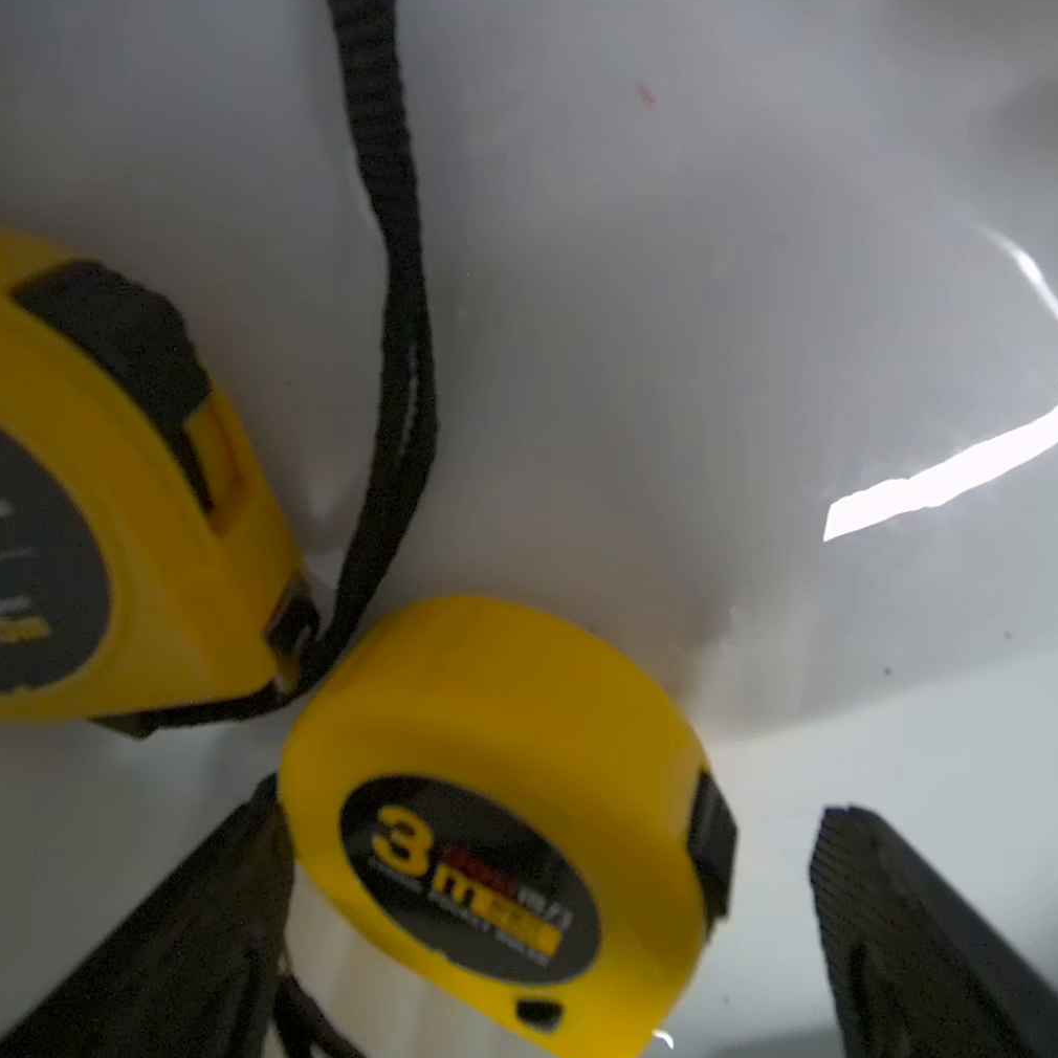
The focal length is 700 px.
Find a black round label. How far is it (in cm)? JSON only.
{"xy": [459, 871], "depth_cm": 8.6}
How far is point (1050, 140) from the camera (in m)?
0.069
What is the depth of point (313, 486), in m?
0.098
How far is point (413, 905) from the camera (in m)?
0.091
